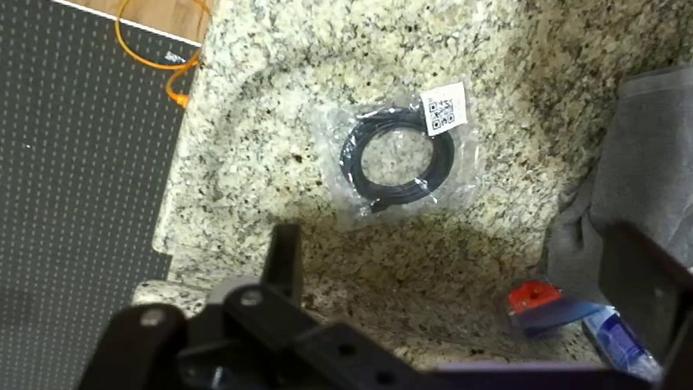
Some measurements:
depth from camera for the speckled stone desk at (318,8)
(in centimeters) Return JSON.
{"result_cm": 56.4}
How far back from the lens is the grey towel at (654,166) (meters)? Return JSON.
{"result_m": 0.635}
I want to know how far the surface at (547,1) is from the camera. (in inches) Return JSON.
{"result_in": 23.1}
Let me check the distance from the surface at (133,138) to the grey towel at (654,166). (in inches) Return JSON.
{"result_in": 50.8}
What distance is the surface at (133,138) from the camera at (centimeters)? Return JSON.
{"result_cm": 151.8}
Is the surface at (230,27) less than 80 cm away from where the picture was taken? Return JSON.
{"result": true}
